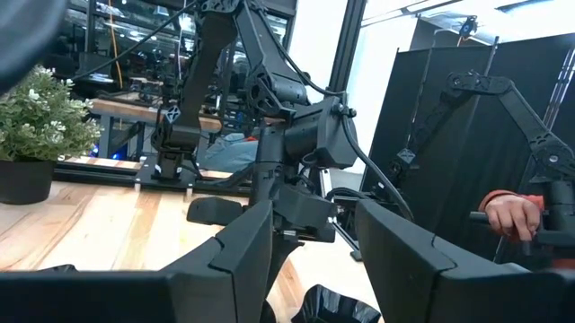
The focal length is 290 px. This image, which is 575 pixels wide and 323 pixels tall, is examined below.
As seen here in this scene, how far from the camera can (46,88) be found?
43.4 centimetres

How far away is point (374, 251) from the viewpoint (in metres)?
0.087

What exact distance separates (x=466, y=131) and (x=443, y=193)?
19.01 inches

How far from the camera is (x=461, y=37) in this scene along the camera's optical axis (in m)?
3.436

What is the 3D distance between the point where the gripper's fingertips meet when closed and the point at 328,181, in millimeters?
597

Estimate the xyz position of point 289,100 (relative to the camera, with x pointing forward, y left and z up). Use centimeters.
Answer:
(30.4, 0.0, 6.7)

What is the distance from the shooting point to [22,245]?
14.75 inches

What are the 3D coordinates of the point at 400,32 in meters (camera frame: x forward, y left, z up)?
(3.387, -1.298, 1.543)

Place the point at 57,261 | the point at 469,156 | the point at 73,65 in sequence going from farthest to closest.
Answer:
the point at 73,65 > the point at 469,156 > the point at 57,261

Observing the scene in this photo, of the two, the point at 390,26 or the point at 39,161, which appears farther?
the point at 390,26

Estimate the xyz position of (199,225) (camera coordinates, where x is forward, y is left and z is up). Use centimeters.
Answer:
(51.8, 16.0, -11.0)

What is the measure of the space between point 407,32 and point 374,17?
1.409 ft

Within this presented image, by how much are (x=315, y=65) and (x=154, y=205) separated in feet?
11.345

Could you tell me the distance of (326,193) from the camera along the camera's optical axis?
0.690 meters

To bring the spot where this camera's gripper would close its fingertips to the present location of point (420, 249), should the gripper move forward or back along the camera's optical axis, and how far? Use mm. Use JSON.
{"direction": "back", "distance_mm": 43}

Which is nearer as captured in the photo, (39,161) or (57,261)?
(57,261)

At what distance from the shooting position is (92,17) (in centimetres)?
333.9

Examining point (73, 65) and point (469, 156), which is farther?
point (73, 65)

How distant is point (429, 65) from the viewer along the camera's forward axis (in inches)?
93.65

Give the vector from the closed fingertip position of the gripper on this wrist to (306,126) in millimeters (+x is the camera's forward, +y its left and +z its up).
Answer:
(177, -7, 56)

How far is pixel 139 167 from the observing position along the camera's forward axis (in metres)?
0.687

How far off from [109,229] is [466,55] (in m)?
2.455

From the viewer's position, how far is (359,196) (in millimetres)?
798

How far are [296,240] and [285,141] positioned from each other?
0.099m

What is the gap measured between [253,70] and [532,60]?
2153mm

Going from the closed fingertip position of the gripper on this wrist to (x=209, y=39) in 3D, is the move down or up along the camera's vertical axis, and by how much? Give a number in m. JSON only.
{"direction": "up", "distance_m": 0.209}

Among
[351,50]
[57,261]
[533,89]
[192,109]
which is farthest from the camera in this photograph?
[533,89]
